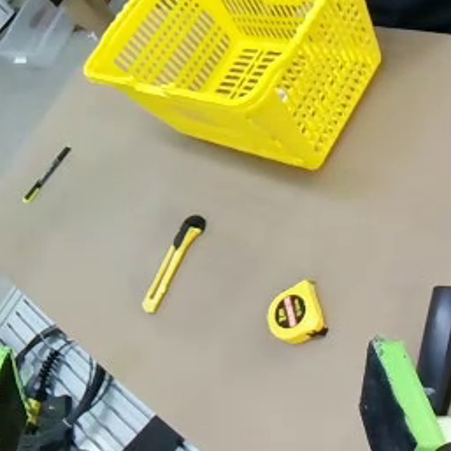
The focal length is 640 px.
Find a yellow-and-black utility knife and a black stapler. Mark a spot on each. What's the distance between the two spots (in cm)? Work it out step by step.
Yellow-and-black utility knife: at (171, 265), depth ≈ 83.2 cm
Black stapler: at (443, 337), depth ≈ 52.3 cm
Offset in the image plane ≈ 25.0 cm
Depth offset = 83.2 − 52.3 = 30.9 cm
Total distance = √(offset in the image plane² + depth offset²) = √(25.0² + 30.9²) = 39.7 cm
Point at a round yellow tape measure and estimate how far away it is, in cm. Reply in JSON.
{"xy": [293, 311], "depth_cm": 66.8}
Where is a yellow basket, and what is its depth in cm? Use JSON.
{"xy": [237, 42], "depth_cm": 100.3}
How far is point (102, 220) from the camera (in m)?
0.99
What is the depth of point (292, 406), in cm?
62.7
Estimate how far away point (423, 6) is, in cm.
93.1
